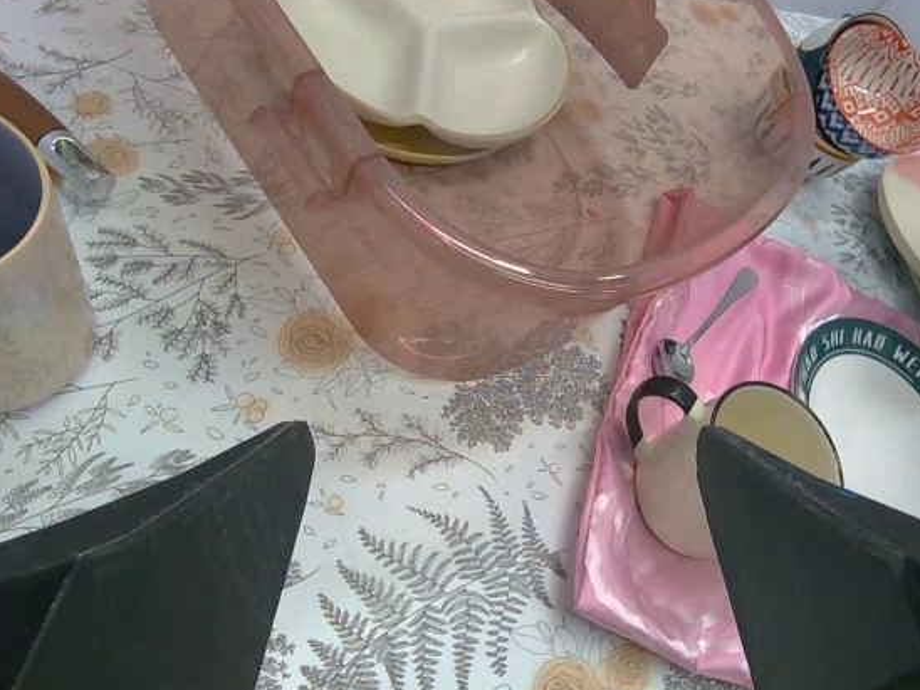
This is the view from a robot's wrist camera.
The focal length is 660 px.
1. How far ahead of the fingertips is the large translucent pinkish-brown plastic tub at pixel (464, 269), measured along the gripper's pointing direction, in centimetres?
10.1 cm
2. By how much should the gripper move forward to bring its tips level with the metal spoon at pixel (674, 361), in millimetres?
204 mm
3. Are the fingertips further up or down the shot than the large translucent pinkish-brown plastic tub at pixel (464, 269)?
down
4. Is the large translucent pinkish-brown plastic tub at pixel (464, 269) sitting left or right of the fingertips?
left
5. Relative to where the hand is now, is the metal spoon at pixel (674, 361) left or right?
right
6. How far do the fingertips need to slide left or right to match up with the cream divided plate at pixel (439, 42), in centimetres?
left 4.9 cm
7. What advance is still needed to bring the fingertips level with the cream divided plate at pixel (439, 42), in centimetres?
37.7 cm
